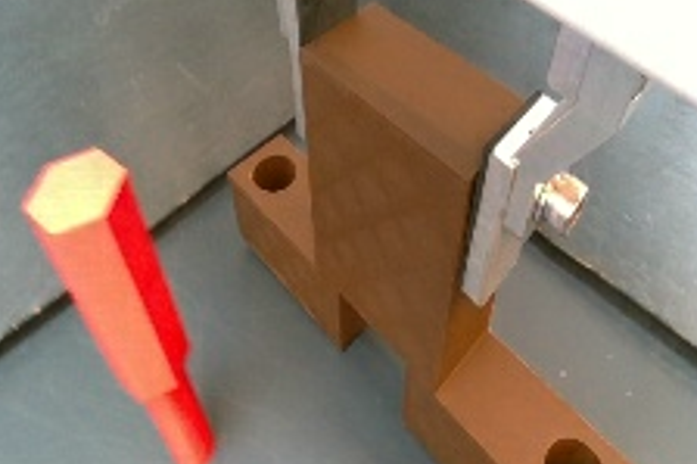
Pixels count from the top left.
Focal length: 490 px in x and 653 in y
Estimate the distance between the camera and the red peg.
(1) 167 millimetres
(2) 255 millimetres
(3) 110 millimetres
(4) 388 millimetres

3

